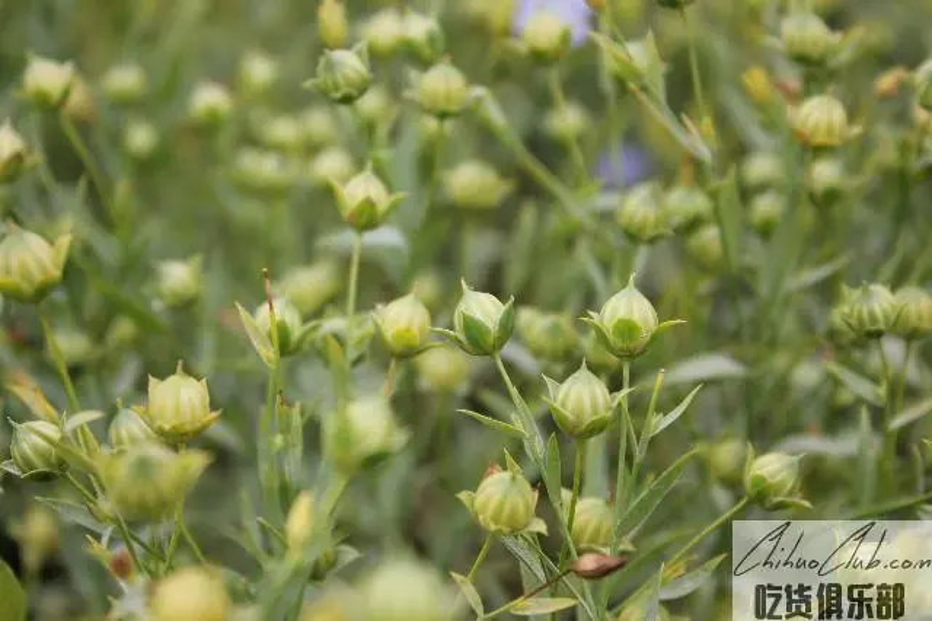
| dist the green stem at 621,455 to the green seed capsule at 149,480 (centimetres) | 5 |
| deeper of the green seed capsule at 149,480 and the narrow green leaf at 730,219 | narrow green leaf |
